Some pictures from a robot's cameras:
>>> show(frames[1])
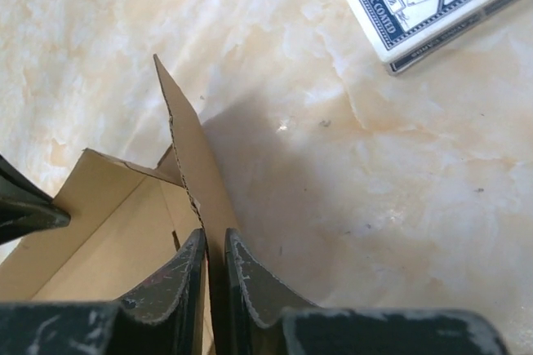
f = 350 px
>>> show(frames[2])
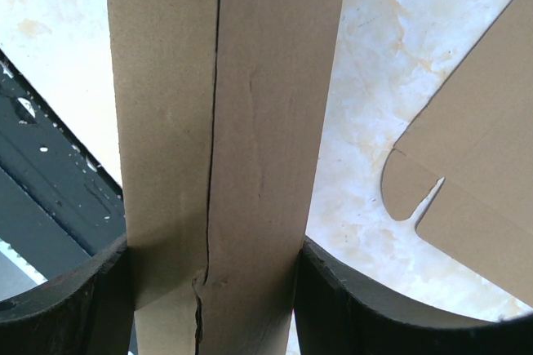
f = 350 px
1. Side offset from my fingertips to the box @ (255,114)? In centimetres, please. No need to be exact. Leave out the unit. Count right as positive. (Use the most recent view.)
1
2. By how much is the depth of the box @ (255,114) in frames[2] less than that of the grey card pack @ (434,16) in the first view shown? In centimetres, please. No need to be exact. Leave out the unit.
8
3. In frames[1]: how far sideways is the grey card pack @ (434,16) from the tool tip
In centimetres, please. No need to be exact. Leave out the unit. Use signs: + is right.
10
